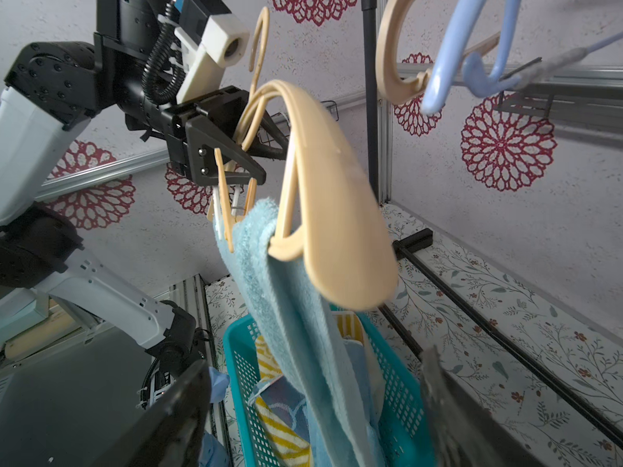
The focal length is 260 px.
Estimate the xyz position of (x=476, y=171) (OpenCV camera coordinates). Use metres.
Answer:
(0.429, -0.152, 0.665)

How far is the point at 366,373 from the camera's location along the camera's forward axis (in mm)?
437

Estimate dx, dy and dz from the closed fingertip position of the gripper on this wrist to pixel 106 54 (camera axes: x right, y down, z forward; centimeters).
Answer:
(-19.9, -20.9, 15.5)

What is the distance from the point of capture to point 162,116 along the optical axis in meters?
0.238

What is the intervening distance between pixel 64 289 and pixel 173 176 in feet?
1.217

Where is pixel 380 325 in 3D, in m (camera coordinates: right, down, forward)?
(0.160, 0.198, 0.605)

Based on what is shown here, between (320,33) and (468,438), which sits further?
(320,33)

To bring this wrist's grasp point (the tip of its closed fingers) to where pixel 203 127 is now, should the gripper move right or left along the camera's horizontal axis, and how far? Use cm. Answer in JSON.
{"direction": "left", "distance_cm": 9.9}

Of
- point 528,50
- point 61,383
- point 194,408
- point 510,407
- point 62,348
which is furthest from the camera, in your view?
point 62,348

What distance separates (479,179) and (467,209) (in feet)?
0.314

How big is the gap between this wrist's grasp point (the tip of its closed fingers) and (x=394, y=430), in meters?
0.452

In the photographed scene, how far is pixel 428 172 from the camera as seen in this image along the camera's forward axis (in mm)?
816

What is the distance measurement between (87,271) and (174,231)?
0.362m

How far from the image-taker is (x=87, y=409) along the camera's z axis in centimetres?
57.5

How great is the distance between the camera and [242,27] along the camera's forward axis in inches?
8.46

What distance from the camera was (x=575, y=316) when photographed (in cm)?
55.0

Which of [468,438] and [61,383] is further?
[61,383]

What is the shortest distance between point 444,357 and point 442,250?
1.027ft

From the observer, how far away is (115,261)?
73.3 cm

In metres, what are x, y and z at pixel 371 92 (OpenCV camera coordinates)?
(0.118, -0.258, 0.502)

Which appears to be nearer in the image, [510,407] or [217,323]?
[510,407]

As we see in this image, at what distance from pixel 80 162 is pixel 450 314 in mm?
905

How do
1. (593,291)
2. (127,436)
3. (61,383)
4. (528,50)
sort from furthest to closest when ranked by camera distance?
(61,383) > (593,291) > (528,50) > (127,436)

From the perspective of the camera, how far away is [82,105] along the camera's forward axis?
10.15 inches

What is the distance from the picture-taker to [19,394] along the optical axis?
2.088 ft

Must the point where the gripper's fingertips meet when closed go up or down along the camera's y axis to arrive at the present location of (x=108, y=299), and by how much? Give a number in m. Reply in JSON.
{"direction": "down", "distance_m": 0.051}

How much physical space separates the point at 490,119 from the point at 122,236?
0.962m
